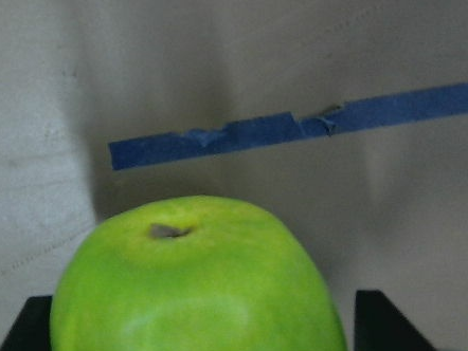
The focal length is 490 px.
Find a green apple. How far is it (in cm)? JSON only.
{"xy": [195, 288], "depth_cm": 12.8}
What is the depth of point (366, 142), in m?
0.153
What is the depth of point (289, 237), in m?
0.155
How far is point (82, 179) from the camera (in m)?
0.164
